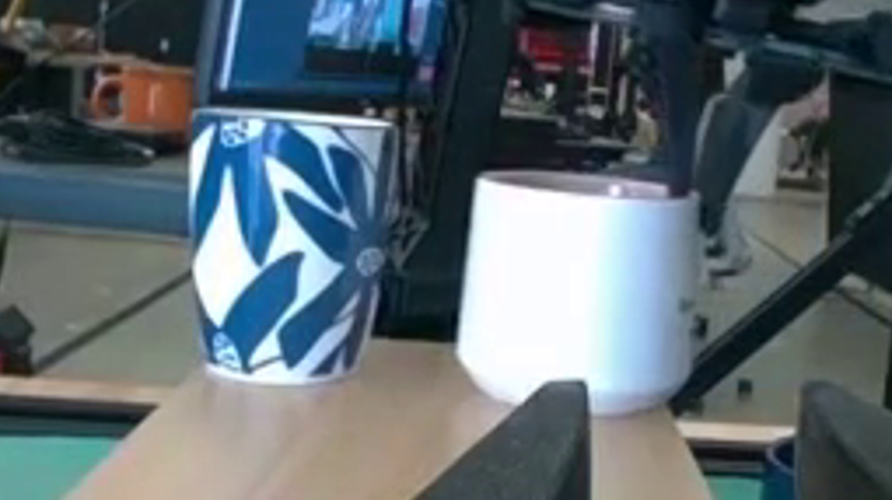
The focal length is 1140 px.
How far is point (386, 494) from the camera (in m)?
0.34
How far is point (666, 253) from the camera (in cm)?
43.9
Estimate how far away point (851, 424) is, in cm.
9.3
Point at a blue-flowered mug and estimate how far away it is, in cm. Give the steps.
Position in the image: (285, 166)
Endpoints: (193, 243), (382, 253)
Size in pixels = sqrt((382 - 193)**2 + (253 - 243)**2) = 189 px
Physical size ~ 7.4 cm
Depth = focal length * physical size / size in pixels = 1140 * 7.4 / 189 = 44.6 cm
